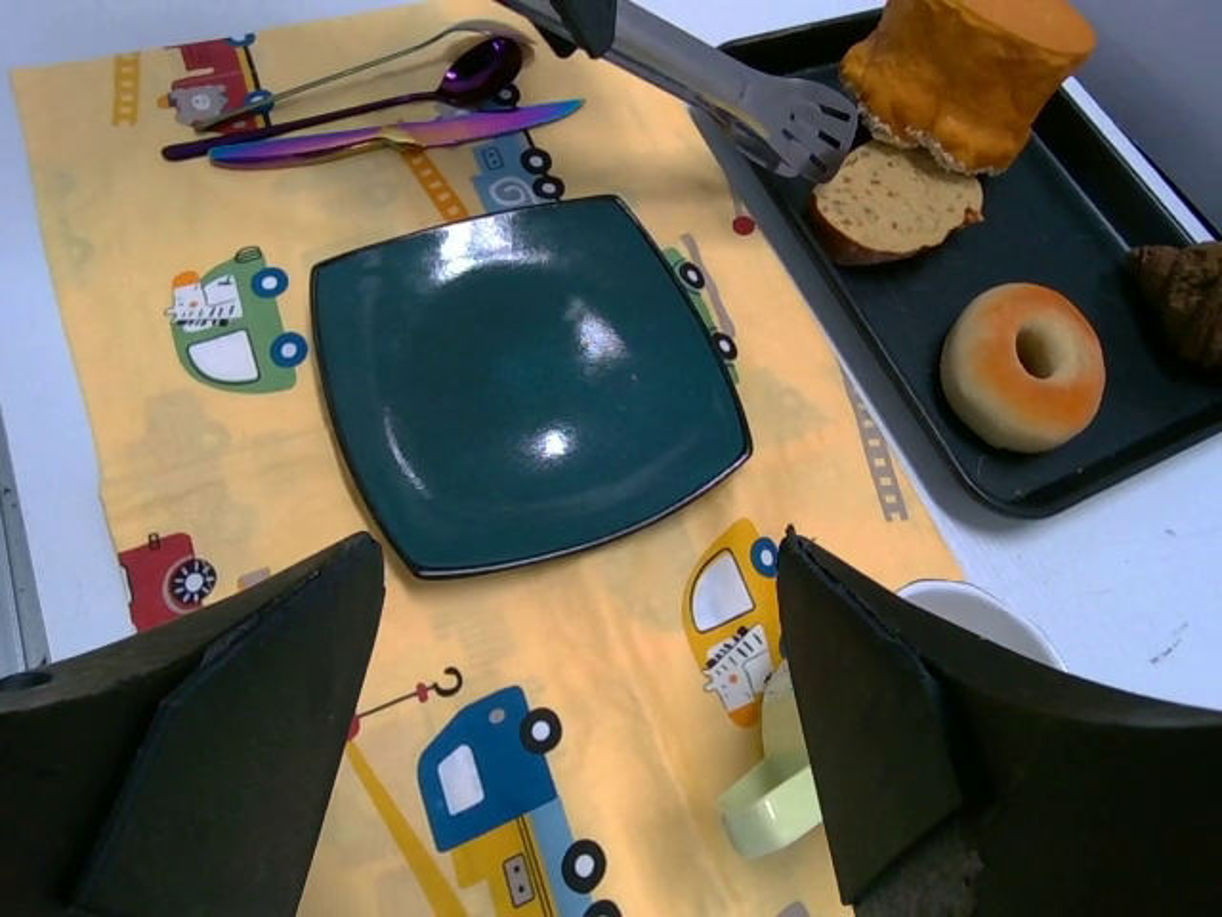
For a grab at the centre of this view, which way should the robot correct to get the bread at (888, 191), right or left? Right.
Which half of the frame is the better place to drop a tool that must not touch the bread at (888, 191), right or left? Left.
Which would use up less space in a suitcase: the bread at (888, 191) or the plate at (526, 383)? The bread.
If someone assumed the bread at (888, 191) was exactly as large as the plate at (526, 383), would they underestimate or overestimate the size of the bread at (888, 191)? Overestimate.
In a left-right mirrored copy of this photo, which side shows the black tray at (898, 325), left or right? Left.
